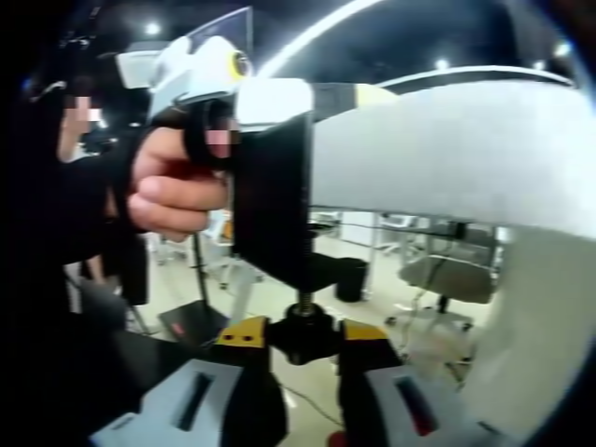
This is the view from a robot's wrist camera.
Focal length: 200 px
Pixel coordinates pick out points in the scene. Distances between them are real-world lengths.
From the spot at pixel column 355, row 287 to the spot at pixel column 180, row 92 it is 1.48 meters.
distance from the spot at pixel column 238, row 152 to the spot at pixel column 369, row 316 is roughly 1.31 meters
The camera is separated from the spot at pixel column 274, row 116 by 0.07 meters.
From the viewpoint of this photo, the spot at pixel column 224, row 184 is 0.12 meters away.
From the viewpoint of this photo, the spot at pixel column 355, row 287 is 1.38 meters away.
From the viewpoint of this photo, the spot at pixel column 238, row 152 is 0.08 meters away.
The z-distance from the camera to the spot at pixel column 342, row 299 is 1.41 meters.
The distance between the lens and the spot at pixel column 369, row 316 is 1.14 meters.
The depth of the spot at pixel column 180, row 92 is 0.08 meters.
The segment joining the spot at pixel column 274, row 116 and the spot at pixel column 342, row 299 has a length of 1.50 meters.
